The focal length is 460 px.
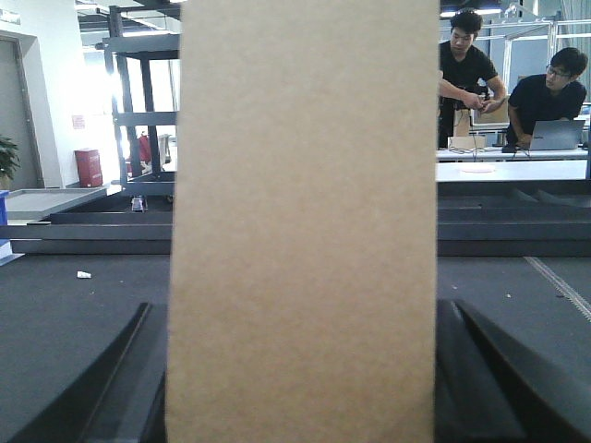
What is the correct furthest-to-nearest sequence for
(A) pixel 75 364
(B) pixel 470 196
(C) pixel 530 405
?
(B) pixel 470 196, (A) pixel 75 364, (C) pixel 530 405

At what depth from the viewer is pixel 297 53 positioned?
0.087 metres

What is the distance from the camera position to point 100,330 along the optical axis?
799 mm

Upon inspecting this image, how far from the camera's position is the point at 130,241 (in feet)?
3.820

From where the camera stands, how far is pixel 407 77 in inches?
3.39

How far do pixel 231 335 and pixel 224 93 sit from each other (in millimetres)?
46

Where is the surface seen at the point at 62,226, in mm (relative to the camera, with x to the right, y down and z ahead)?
(-612, 55, 1198)

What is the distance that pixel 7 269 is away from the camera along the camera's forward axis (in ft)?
3.796

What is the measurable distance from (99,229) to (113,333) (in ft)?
1.523

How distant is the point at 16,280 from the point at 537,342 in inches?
43.21

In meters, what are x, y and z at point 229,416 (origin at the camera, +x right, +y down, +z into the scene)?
(-0.012, 0.040, 0.085)

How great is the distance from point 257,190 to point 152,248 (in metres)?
1.133

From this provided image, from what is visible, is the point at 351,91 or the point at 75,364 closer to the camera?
the point at 351,91

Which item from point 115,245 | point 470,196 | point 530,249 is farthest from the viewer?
point 470,196

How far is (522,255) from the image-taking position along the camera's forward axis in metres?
0.979

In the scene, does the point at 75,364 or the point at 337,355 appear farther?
the point at 75,364

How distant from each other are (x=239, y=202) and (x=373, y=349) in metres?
0.037

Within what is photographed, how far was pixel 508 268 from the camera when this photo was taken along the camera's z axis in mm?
930

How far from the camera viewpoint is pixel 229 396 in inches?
3.35

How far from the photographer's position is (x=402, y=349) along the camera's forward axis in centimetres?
8.4

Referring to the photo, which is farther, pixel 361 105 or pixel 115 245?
pixel 115 245

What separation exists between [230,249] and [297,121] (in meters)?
0.028

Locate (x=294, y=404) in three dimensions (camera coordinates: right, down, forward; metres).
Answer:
(0.000, 0.037, 0.085)
